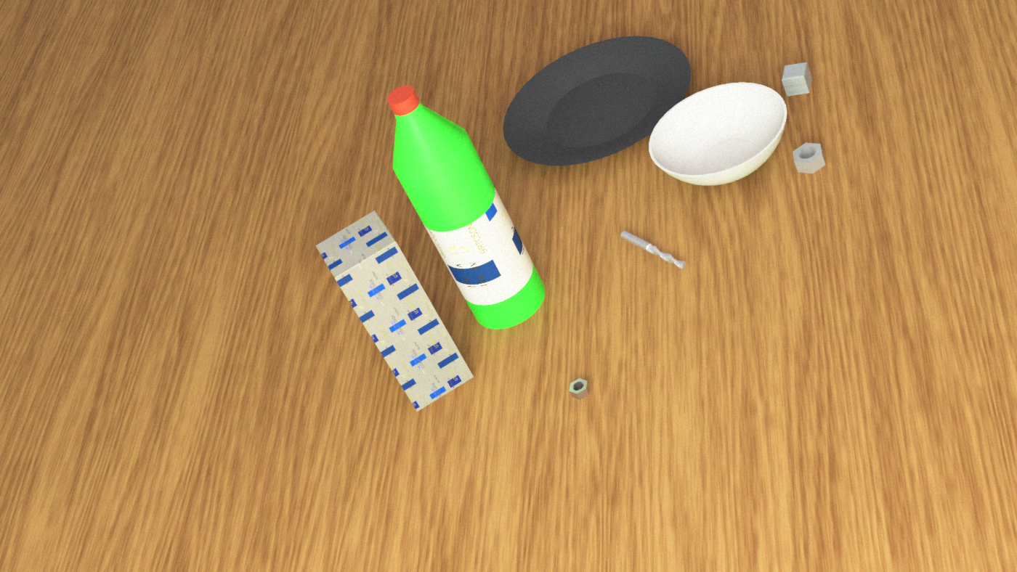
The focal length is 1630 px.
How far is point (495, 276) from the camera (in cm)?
179.9
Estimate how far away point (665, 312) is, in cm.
176.8
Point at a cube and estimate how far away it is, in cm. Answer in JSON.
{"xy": [796, 79], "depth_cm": 193.6}
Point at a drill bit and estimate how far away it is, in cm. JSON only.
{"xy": [651, 249], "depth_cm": 184.1}
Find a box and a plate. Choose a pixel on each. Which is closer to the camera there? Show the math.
Box: at (394, 310), depth ~ 172.1 cm
Plate: at (596, 100), depth ~ 209.6 cm
Depths: 172.1 < 209.6
Answer: box
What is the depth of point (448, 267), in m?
1.815
